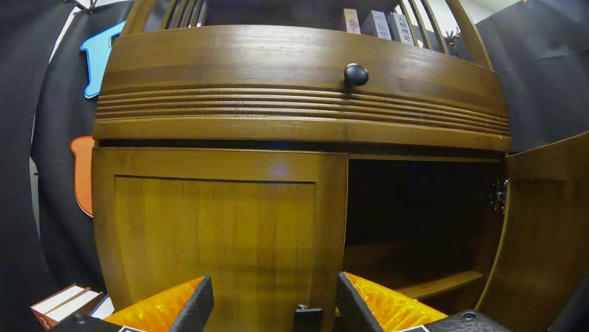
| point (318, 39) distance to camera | 0.235m |
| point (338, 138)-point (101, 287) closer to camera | point (338, 138) |
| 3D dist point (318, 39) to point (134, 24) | 0.236m |
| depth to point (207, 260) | 0.219m |
